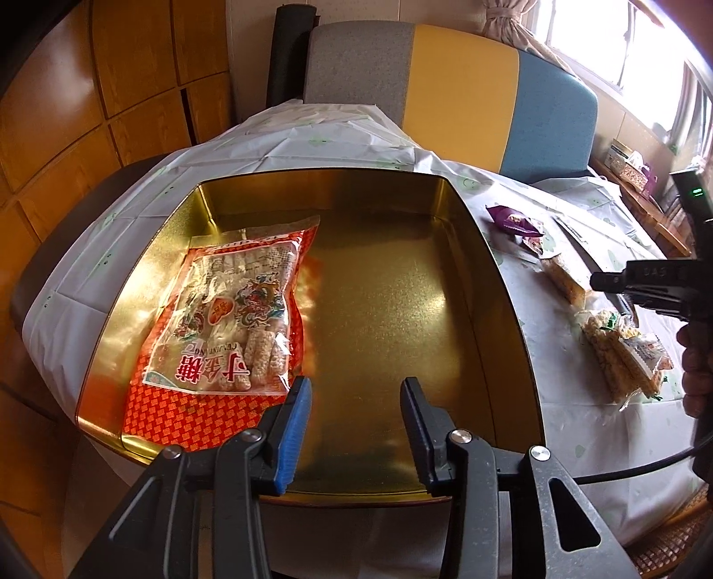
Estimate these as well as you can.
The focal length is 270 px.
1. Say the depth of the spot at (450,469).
It's about 6.8cm away.
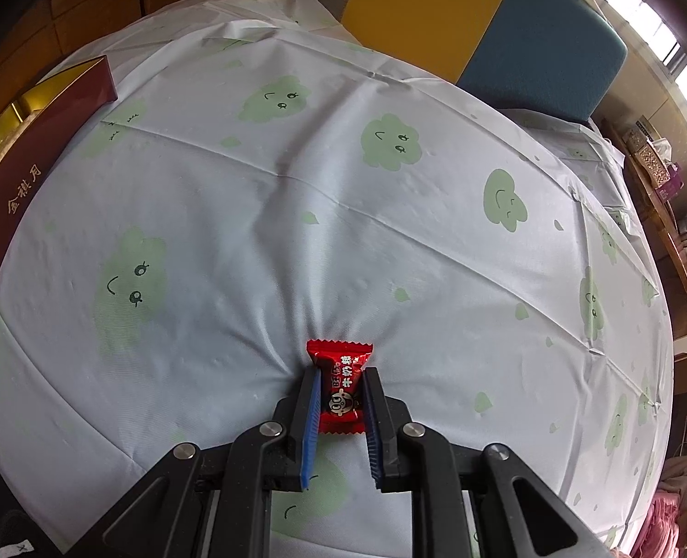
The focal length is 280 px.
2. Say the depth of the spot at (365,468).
It's about 10.5cm away.
